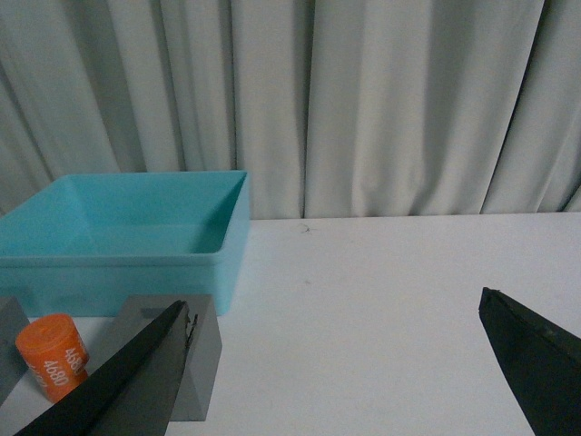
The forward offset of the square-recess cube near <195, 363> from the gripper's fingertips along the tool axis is 13.5 cm.
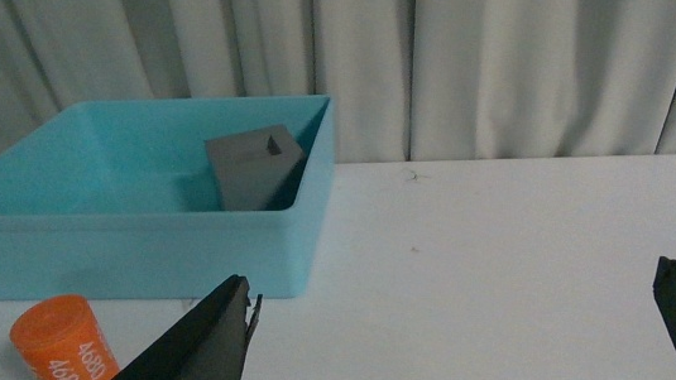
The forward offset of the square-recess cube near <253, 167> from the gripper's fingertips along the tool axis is 34.7 cm.
